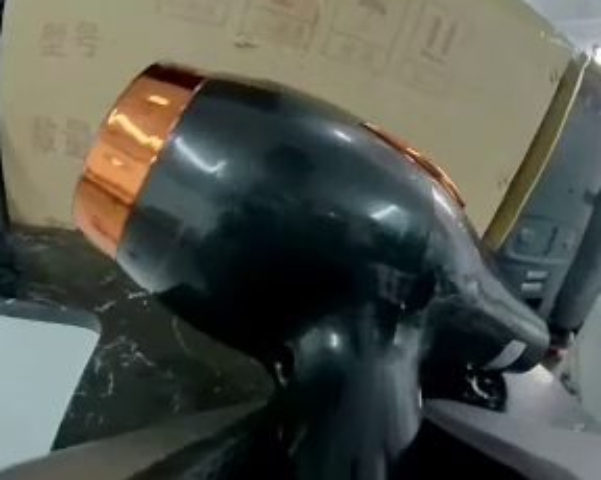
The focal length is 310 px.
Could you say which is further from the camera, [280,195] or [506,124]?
[506,124]

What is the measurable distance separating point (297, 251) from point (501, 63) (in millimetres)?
280

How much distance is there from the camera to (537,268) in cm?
76.1

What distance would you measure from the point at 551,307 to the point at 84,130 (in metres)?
1.359

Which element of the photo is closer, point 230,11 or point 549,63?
point 230,11

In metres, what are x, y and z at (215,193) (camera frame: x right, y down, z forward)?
(-0.019, -0.011, 0.072)

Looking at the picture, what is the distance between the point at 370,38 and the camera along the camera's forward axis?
0.206 metres

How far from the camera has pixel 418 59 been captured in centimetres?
21.7

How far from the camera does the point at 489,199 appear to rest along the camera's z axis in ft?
1.004

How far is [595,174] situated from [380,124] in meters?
0.948

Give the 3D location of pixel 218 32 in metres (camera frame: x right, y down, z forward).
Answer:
(-0.061, -0.144, 0.199)

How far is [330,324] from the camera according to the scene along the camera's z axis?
0.080 meters

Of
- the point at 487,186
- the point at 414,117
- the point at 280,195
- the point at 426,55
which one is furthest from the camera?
the point at 487,186

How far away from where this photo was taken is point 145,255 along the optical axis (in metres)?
0.081

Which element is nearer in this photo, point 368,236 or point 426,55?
point 368,236

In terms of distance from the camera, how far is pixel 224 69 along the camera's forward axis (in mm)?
212

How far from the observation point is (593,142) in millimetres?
648

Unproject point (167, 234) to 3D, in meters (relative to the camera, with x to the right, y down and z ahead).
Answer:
(-0.033, -0.001, 0.077)

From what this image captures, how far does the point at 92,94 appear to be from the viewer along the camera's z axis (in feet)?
0.702

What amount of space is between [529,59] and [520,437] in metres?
0.316

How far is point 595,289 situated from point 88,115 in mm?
1548

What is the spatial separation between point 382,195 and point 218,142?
4.2 cm

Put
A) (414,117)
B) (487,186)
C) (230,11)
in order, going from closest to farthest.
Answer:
1. (230,11)
2. (414,117)
3. (487,186)
